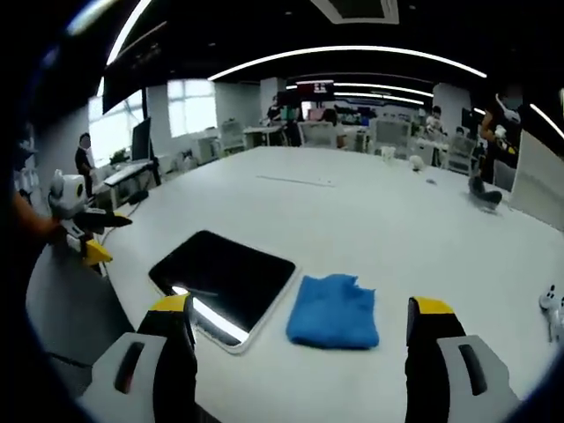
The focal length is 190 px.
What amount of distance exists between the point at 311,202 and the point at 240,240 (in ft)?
0.69

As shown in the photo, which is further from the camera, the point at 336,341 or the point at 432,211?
the point at 432,211

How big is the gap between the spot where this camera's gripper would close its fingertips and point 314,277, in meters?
0.14

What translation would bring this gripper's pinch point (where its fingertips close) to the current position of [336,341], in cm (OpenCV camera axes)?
(3.6, 7.8, 2.9)

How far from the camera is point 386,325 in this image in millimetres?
175

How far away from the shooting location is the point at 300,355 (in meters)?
0.16

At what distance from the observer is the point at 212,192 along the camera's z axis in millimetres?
561

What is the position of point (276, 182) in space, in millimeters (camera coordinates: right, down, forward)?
(-48, -101, 601)

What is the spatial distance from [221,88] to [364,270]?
6.34 meters

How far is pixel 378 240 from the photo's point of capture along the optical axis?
0.32 metres

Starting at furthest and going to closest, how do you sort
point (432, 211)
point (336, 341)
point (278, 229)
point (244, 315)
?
point (432, 211) → point (278, 229) → point (244, 315) → point (336, 341)

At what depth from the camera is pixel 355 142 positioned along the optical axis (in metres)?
2.59

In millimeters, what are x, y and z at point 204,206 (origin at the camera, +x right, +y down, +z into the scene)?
(-237, -20, 474)

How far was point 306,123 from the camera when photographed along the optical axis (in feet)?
7.24

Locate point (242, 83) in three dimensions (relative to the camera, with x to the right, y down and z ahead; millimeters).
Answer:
(-1687, -4574, 5171)

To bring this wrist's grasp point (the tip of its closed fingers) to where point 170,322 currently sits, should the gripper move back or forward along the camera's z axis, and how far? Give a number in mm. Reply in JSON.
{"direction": "back", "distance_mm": 63}

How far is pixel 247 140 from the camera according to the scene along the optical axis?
3628 mm

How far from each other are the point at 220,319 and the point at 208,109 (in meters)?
5.83

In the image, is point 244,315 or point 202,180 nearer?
point 244,315

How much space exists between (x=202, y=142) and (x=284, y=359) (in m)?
4.67

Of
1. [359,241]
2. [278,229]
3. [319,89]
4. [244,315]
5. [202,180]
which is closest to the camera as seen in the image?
[244,315]

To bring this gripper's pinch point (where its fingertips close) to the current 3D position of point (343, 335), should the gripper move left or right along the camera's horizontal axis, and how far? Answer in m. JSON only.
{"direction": "right", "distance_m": 0.043}

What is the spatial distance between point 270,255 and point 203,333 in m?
0.16

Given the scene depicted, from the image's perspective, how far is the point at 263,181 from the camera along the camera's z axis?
2.056ft

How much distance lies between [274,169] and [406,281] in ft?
2.09

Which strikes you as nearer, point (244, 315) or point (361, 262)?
point (244, 315)

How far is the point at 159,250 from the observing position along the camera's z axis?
31.0cm
